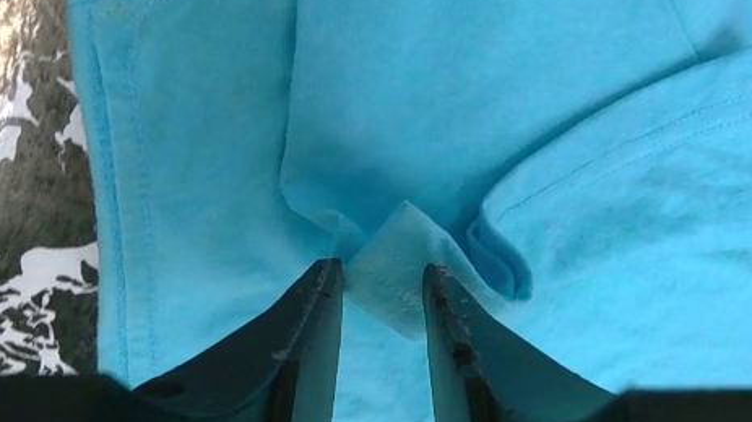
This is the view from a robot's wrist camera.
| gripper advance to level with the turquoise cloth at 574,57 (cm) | 5.8 |
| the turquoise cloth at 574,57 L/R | right |
